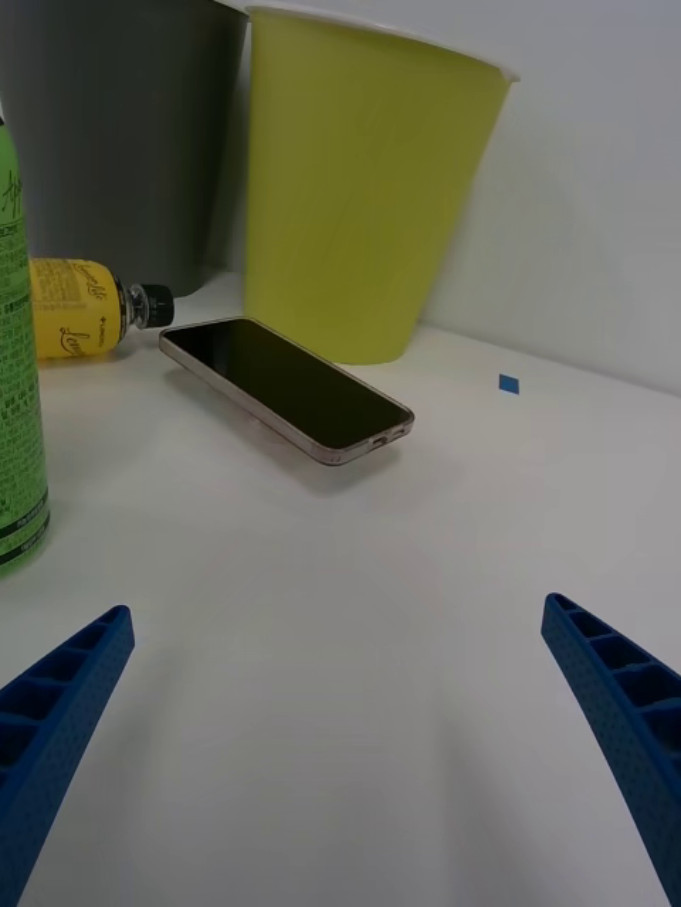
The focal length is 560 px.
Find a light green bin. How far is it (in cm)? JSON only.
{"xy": [369, 183], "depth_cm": 39.3}
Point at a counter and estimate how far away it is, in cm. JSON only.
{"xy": [426, 595], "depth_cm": 26.8}
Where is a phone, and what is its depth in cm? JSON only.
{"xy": [285, 386], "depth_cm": 33.5}
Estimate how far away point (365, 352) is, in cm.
48.8
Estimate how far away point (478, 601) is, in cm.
27.3
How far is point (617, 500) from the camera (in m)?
0.382
